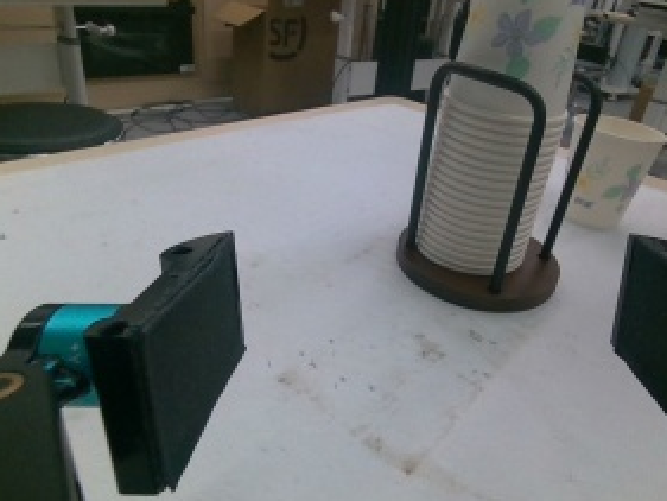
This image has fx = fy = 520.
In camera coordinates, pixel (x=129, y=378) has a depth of 7 cm.
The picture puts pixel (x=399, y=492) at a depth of 19 cm.
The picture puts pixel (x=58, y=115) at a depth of 118 cm.
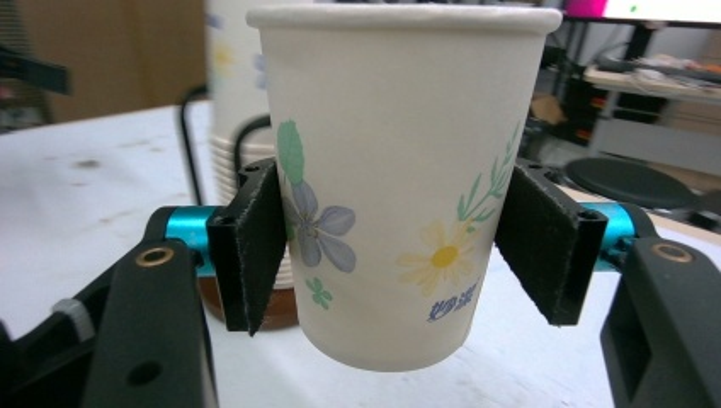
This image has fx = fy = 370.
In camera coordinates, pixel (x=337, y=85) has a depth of 6 cm.
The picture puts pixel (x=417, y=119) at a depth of 6 cm.
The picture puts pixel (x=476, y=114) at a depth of 7 cm.
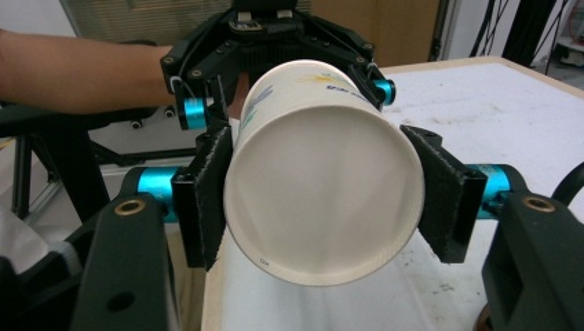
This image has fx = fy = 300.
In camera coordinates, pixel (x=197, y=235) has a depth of 7 cm.
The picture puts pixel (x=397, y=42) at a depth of 193 cm.
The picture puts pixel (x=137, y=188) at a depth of 7 cm.
